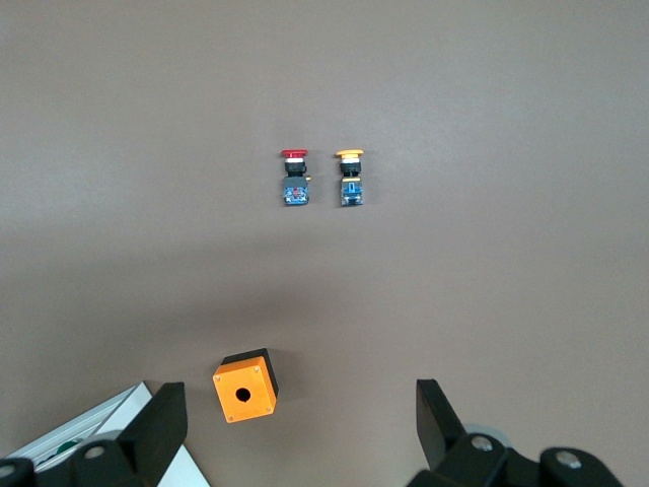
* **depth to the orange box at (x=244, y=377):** 56.7 cm.
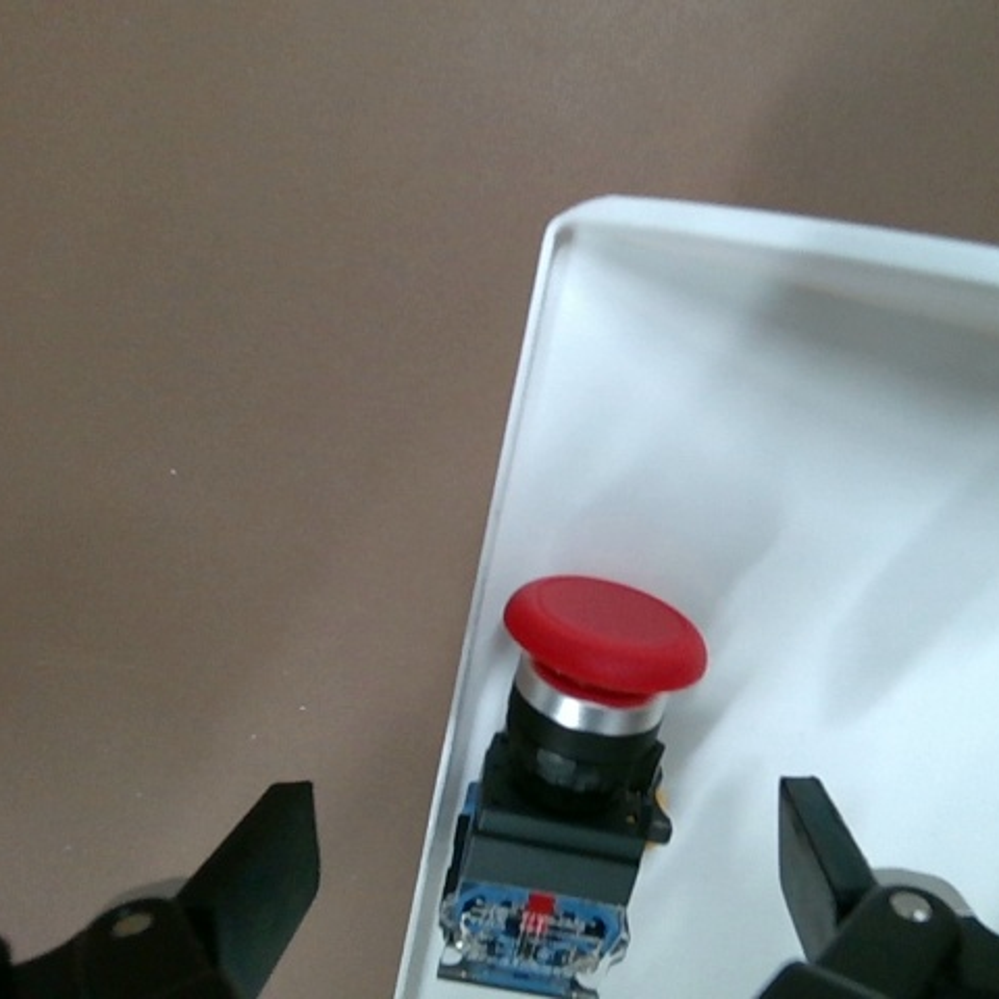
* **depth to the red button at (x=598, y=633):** 18.7 cm.
